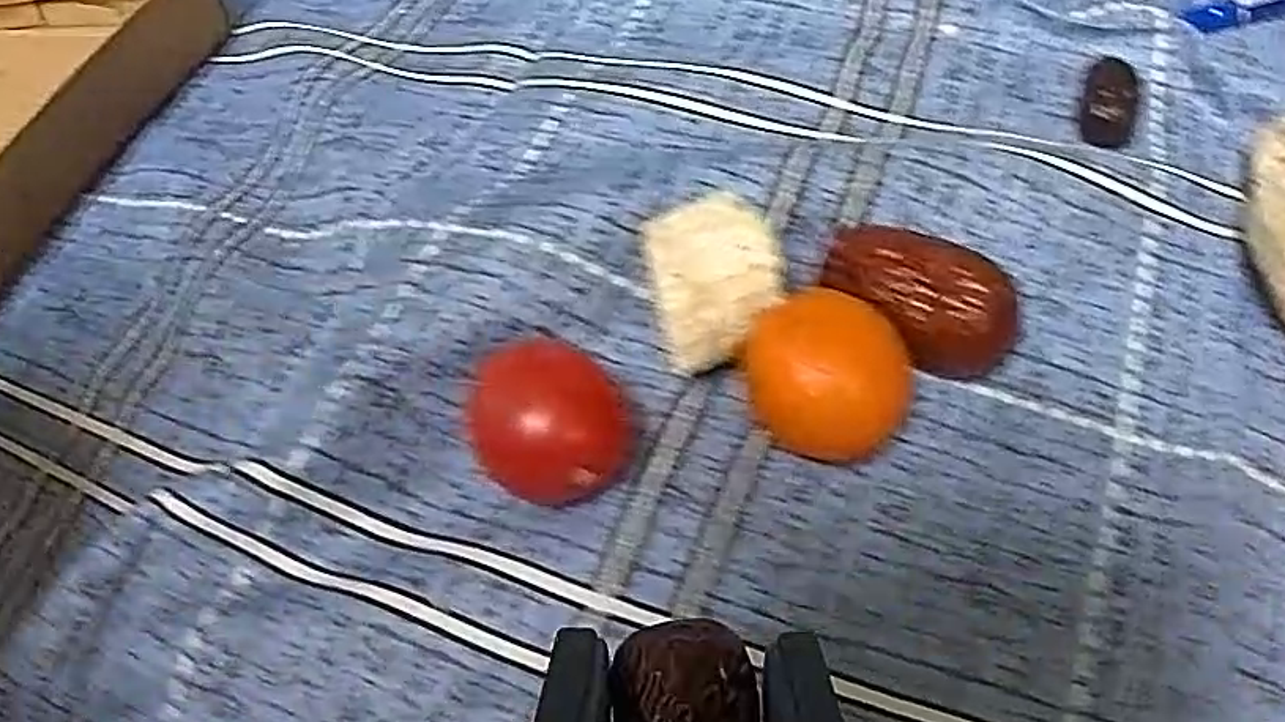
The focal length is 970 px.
- the tomato at (544, 418) aperture needed: 29 millimetres.
- width (the orange at (825, 361)): 32 millimetres.
- measured depth of the orange at (825, 361): 173 millimetres.
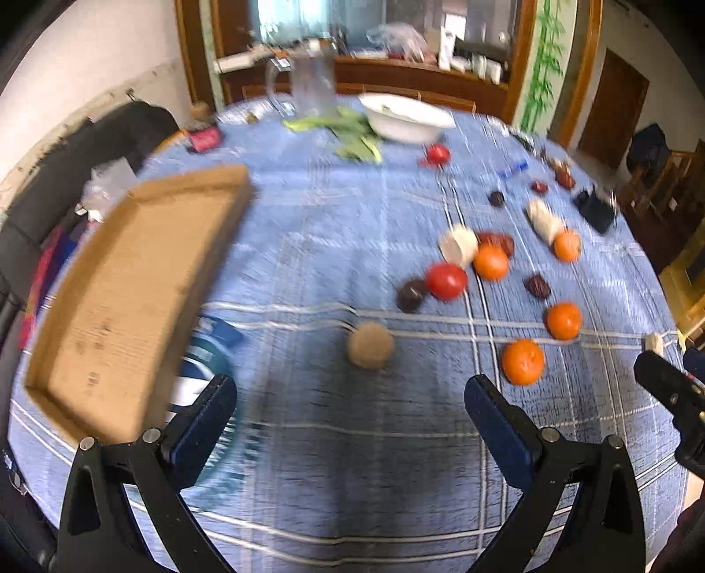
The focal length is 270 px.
- measured depth of the tomato at (446, 279): 191 millimetres.
